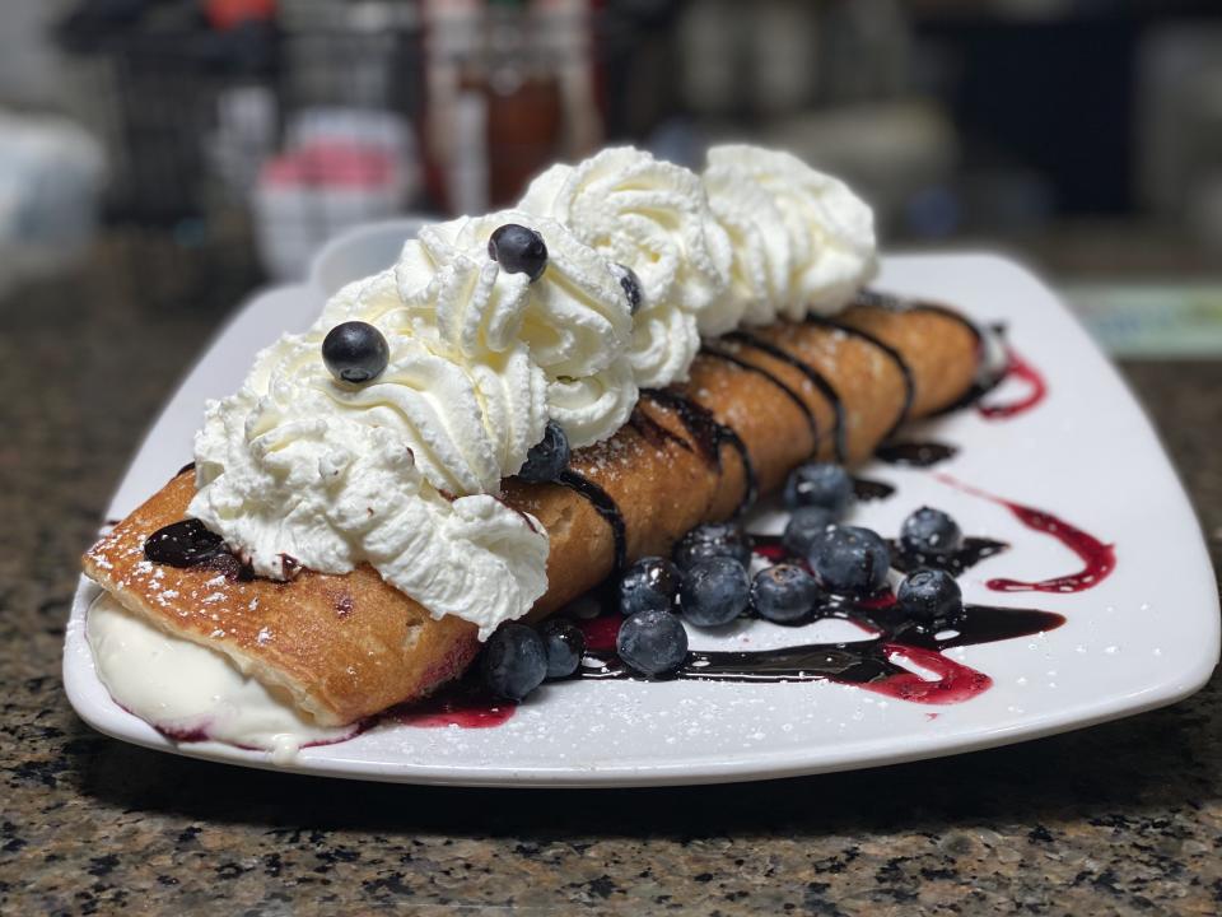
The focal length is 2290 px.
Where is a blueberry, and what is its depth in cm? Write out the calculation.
Location: (514, 661)
Edges: (511, 699), (518, 623)
Span in the image = √((518 - 511)² + (699 - 623)²) = 76 px
True span ≈ 1.4 cm
Distance from the camera = focal length · true span / span in the image = 2290 · 1.4 / 76 = 42.2 cm
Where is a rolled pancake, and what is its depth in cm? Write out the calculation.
Location: (579, 513)
Edges: (178, 634), (974, 341)
Span in the image = √((974 - 178)² + (634 - 341)²) = 848 px
True span ≈ 17.7 cm
Distance from the camera = focal length · true span / span in the image = 2290 · 17.7 / 848 = 47.8 cm
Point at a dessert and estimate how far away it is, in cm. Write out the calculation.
Location: (523, 446)
Edges: (97, 662), (873, 268)
Span in the image = √((873 - 97)² + (662 - 268)²) = 870 px
True span ≈ 17.1 cm
Distance from the camera = focal length · true span / span in the image = 2290 · 17.1 / 870 = 45.0 cm
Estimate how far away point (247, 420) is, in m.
0.434
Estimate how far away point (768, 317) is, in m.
0.537
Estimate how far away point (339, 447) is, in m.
0.428
